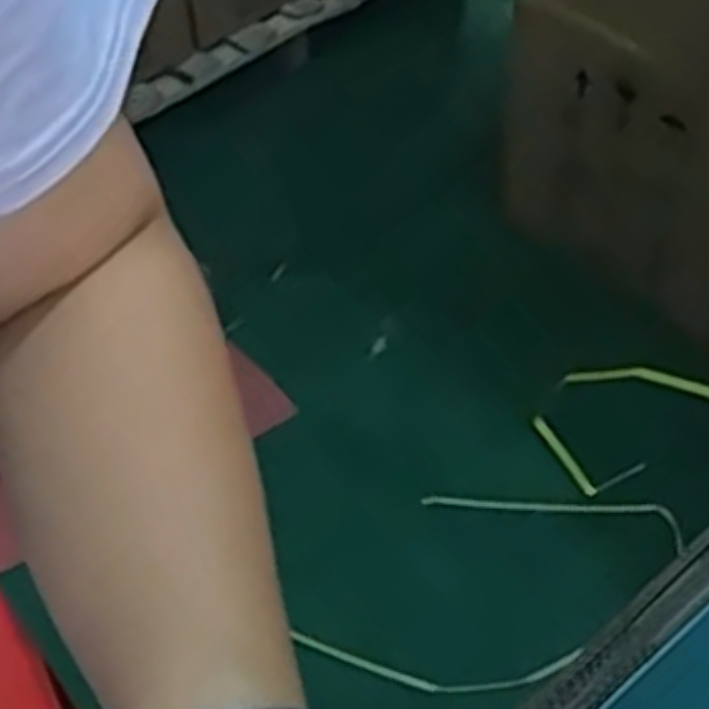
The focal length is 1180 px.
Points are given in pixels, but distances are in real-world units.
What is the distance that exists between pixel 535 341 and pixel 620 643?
164.7 cm

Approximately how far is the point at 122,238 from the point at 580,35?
1503mm

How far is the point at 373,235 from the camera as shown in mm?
2368

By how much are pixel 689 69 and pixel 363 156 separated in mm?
938

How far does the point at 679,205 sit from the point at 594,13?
11.76 inches

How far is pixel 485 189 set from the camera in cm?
242.9

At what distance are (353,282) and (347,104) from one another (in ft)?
1.264

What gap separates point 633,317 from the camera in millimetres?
2048

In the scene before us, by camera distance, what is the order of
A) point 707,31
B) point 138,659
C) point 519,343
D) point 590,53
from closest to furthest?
point 138,659 → point 707,31 → point 590,53 → point 519,343

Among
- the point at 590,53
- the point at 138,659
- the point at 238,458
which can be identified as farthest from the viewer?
the point at 590,53

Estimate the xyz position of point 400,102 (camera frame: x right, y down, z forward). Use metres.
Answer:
(0.095, -0.525, 2.495)

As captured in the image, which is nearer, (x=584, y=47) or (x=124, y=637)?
(x=124, y=637)

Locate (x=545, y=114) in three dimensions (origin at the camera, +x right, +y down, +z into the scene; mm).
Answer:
(304, -381, 1901)

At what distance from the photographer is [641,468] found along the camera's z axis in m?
1.622

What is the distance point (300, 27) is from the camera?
2.423 m

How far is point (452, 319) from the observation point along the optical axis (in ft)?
7.609

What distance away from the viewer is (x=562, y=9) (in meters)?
1.760

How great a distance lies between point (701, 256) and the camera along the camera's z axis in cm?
173.4

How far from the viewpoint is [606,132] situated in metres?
1.728

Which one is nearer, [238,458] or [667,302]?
[238,458]

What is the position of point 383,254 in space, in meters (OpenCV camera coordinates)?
(0.058, -0.199, 2.367)

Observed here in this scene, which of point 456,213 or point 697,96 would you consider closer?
point 697,96

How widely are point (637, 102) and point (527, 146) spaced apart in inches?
21.59
